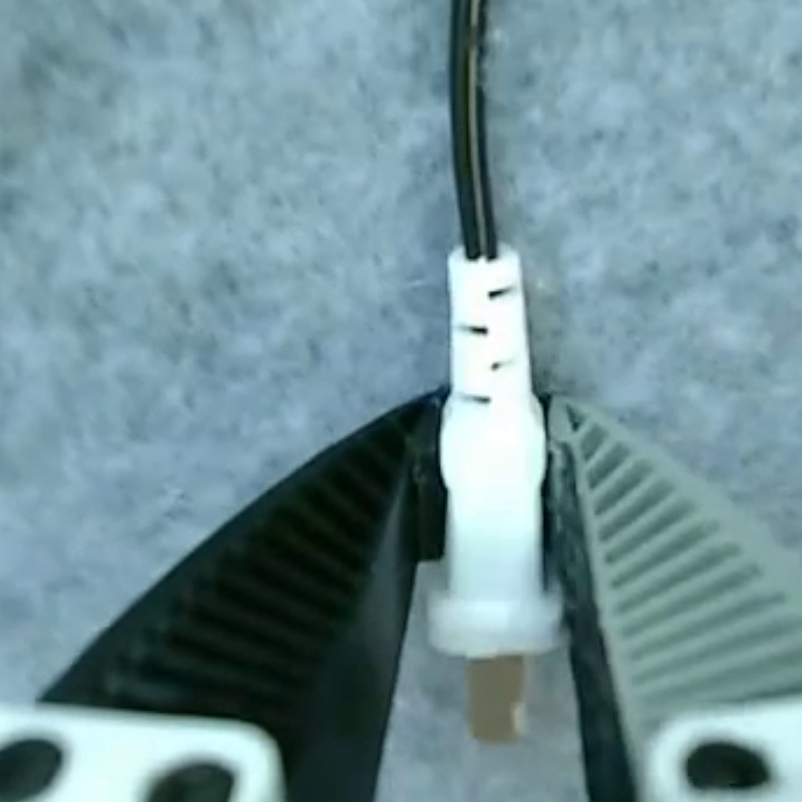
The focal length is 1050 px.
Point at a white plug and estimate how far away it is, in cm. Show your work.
Pixel: (497, 609)
Edges: (439, 454), (546, 454)
Size in the image = 546 - 439 = 107 px
Physical size ≈ 1.1 cm
Distance from the camera = focal length × physical size / size in the image = 1050 × 1.1 / 107 = 10.8 cm
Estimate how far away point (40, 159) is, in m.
0.099
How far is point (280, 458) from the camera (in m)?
0.112
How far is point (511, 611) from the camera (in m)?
0.110
